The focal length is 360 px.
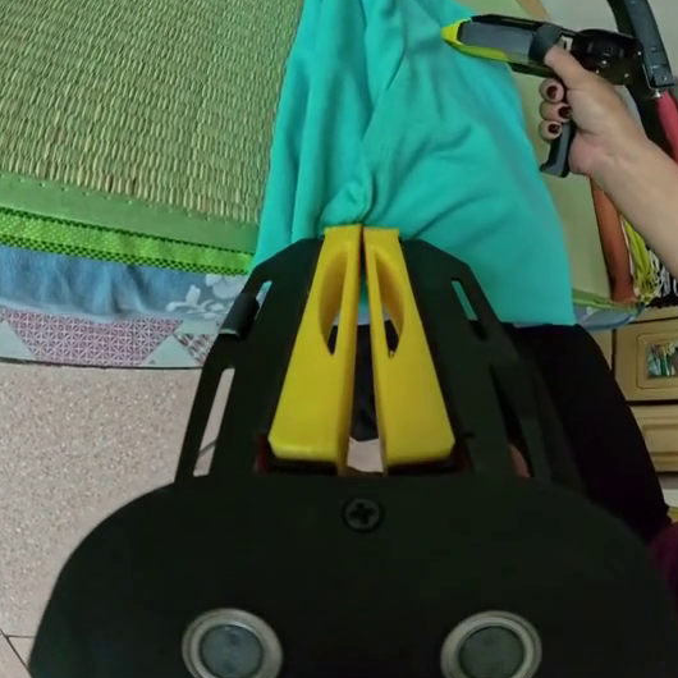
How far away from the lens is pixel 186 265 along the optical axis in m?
0.217

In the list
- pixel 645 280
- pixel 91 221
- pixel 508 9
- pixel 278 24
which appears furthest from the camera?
pixel 645 280

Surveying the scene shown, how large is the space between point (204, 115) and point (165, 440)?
97.8 centimetres

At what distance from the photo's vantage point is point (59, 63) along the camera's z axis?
14.3 cm

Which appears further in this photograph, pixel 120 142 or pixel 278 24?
pixel 278 24

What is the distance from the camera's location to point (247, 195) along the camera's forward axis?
0.788 feet

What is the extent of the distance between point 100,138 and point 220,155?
86mm

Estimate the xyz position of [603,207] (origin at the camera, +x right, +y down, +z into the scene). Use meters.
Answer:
(0.957, -0.417, 1.016)

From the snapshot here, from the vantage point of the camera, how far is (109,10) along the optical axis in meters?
0.154

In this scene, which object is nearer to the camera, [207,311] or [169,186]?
[169,186]

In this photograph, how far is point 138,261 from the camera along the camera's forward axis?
19.8cm

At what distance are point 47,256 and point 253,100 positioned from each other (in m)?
0.193

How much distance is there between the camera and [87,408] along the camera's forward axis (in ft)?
2.761

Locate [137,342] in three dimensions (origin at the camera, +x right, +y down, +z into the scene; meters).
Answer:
(-0.550, 0.033, 0.917)

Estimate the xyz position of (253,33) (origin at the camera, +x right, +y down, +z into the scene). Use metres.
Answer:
(-0.082, -0.259, 0.233)

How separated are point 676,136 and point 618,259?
91.5 centimetres

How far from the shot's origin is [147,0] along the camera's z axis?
17.0 centimetres

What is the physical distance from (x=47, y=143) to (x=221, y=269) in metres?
0.140

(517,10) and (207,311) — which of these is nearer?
(207,311)

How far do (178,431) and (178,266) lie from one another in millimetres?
923

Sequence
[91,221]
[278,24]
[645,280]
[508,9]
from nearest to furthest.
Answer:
1. [91,221]
2. [278,24]
3. [508,9]
4. [645,280]

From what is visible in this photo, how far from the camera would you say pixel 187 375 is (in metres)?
1.016

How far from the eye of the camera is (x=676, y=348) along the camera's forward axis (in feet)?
5.518
